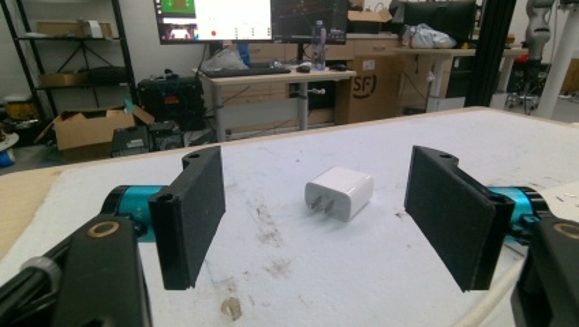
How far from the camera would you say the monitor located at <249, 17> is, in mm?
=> ~1615 millimeters
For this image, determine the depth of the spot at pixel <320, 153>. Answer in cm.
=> ~41.2 centimeters
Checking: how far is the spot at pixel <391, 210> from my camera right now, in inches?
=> ~10.9 inches
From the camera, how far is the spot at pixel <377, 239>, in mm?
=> ~239 millimeters
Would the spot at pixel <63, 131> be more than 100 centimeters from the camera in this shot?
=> Yes
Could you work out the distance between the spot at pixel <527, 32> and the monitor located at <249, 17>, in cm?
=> ~164.1 centimeters
